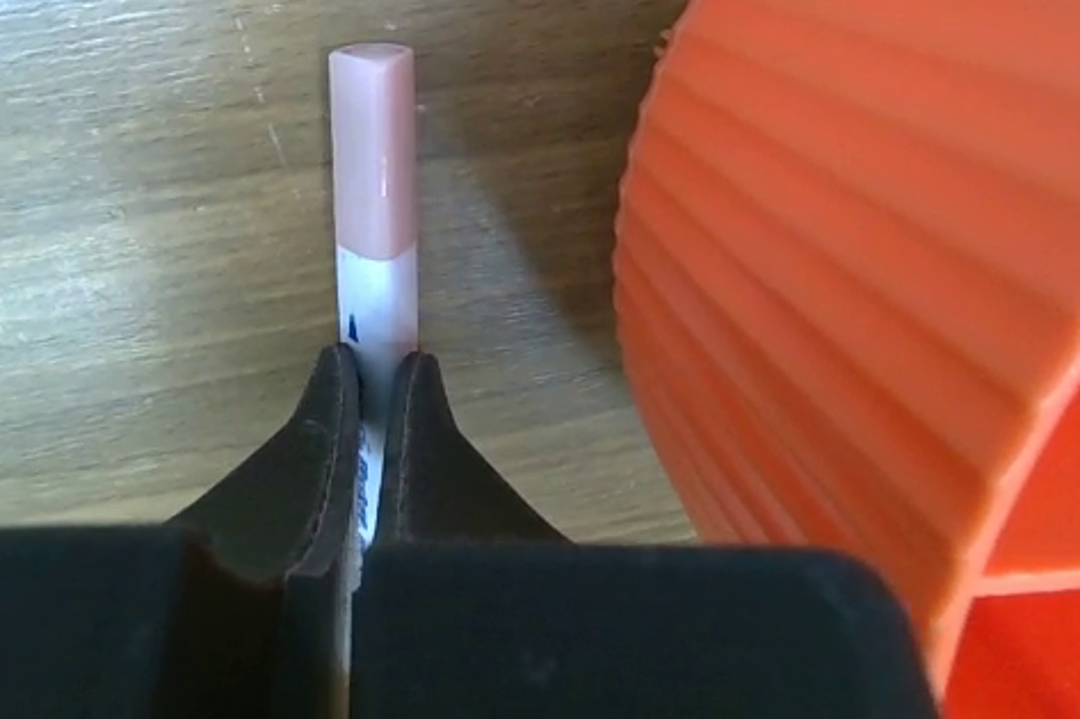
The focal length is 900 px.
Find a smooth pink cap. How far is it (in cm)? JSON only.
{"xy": [375, 108], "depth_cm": 12.8}
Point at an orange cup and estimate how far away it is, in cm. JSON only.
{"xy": [882, 229], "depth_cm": 6.9}
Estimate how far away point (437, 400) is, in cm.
12.1
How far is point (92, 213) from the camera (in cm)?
13.6
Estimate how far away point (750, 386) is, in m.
0.084
